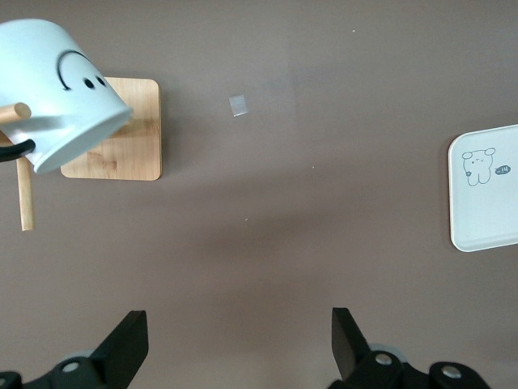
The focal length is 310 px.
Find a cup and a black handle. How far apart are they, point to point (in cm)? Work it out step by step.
Cup: pixel (47, 73), depth ≈ 22.9 cm
Black handle: pixel (10, 153), depth ≈ 22.5 cm
Offset in the image plane ≈ 6.4 cm
Depth offset = 22.9 − 22.5 = 0.4 cm
Total distance = √(offset in the image plane² + depth offset²) = √(6.4² + 0.4²) = 6.4 cm
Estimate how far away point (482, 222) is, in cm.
56.7
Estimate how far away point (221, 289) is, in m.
0.573
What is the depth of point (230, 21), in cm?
48.1
